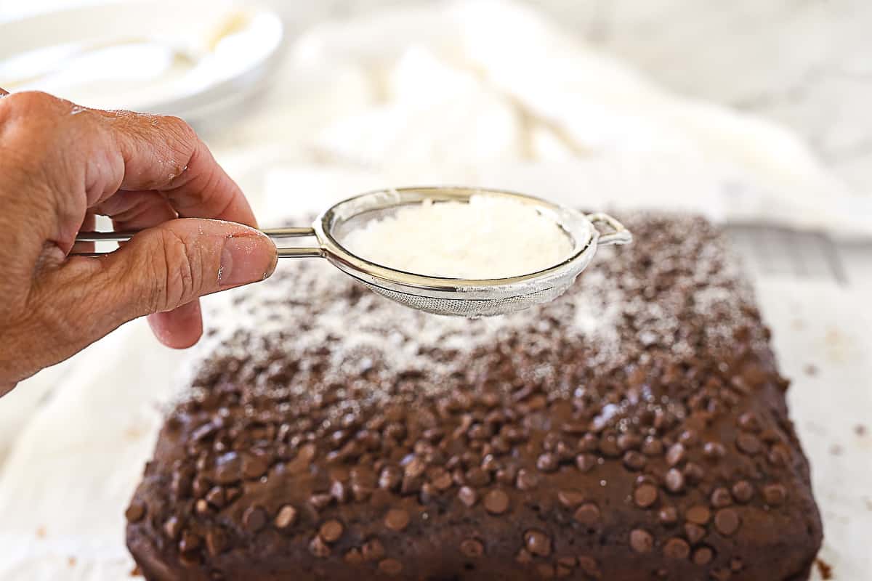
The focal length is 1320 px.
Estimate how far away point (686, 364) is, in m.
0.501
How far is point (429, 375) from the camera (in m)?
0.505
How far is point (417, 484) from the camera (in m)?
0.461
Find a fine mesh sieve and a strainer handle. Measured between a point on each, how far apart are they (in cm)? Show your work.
Fine mesh sieve: at (442, 287), depth: about 40.3 cm
Strainer handle: at (265, 231), depth: about 40.3 cm
Difference across the image: about 5.6 cm
Depth difference = 40.3 - 40.3 = 0.0 cm
Distance = sqrt(difference across the image^2 + depth difference^2) = sqrt(5.6^2 + 0.0^2) = 5.6 cm
